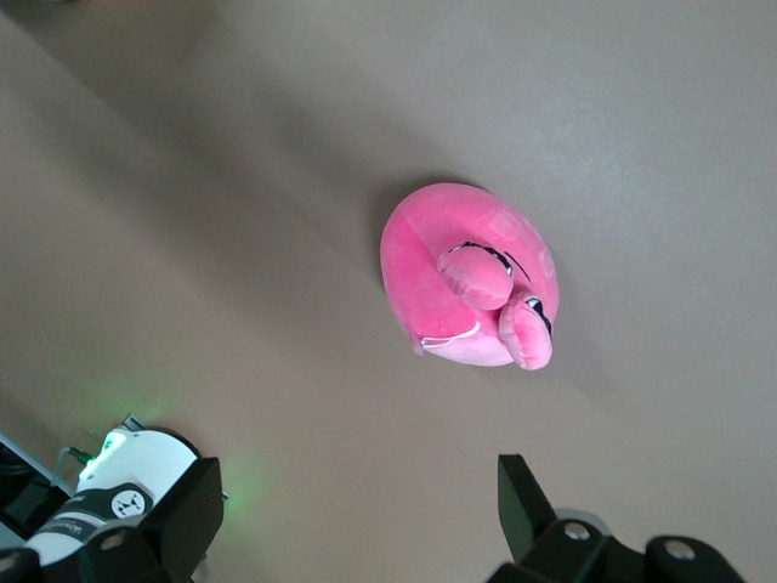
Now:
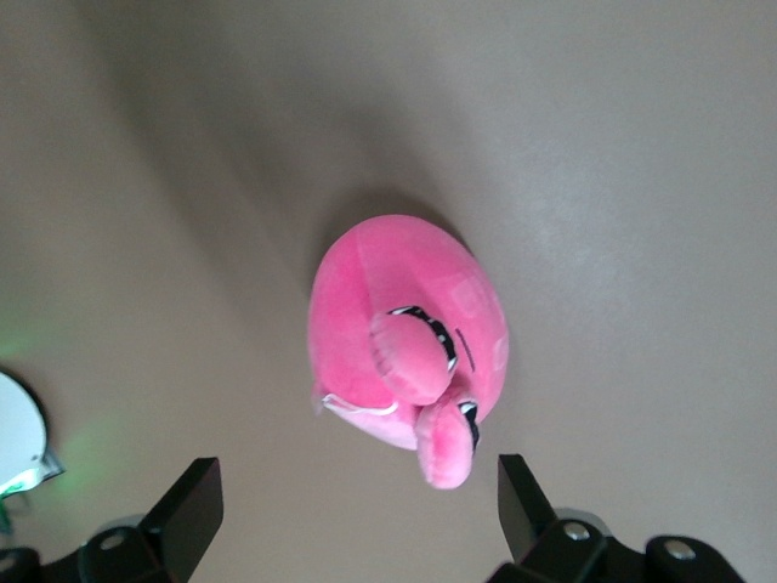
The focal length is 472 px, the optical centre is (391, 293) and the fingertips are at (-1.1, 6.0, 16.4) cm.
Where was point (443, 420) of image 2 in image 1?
[518, 315]
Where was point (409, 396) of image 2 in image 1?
[486, 302]
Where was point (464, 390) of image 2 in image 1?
[526, 292]
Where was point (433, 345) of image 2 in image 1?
[491, 259]
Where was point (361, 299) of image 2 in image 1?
[423, 255]
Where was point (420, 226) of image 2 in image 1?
[448, 187]
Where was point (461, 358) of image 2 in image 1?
[516, 271]
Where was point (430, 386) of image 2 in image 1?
[499, 289]
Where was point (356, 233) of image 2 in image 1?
[401, 210]
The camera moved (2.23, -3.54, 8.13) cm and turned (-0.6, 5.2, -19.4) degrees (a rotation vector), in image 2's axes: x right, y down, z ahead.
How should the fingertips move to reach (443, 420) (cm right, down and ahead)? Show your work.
Same point in image 1: (518, 315)
Lens distortion: small
Corrected for the turn = (518, 315) rotated by (0.6, -5.2, 19.4) degrees = (460, 343)
Parallax in y = 343 - 420 = -77 px
Pixels from centre = 343 - 293 = 50 px
Depth = (focal length * move down - pixels from centre * move ahead) / parallax = (472 * (-3.54) - 50 * 8.13) / (-77) = (-1670.88 - 406.5) / (-77) = -2077.38 / (-77) = 27.0 cm
Right of the camera = (x - centre x) * depth / focal length = (443 - 391) * 27.0 / 472 = 3.0 cm
Down from the camera = (y - centre y) * depth / focal length = (420 - 293) * 27.0 / 472 = 7.3 cm
Offset = (right, down, depth) - fingertips = (3.0, 7.3, 27.0) - (-1.1, 6.0, 16.4) = (4.1, 1.3, 10.6) cm
Between the fingers? no
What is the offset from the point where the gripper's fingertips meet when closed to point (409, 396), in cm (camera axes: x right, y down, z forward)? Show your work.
Same point in image 1: (486, 302)
Lens distortion: small
Corrected for the turn = (486, 302) rotated by (0.6, -5.2, 19.4) degrees = (435, 321)
Parallax in y = 321 - 396 = -75 px
Pixels from centre = 321 - 293 = 28 px
Depth = (focal length * move down - pixels from centre * move ahead) / parallax = (472 * (-3.54) - 28 * 8.13) / (-75) = (-1670.88 - 227.64) / (-75) = -1898.52 / (-75) = 25.3 cm
Right of the camera = (x - centre x) * depth / focal length = (409 - 391) * 25.3 / 472 = 1.0 cm
Down from the camera = (y - centre y) * depth / focal length = (396 - 293) * 25.3 / 472 = 5.5 cm
Offset = (right, down, depth) - fingertips = (1.0, 5.5, 25.3) - (-1.1, 6.0, 16.4) = (2.1, -0.5, 8.9) cm
Between the fingers? no
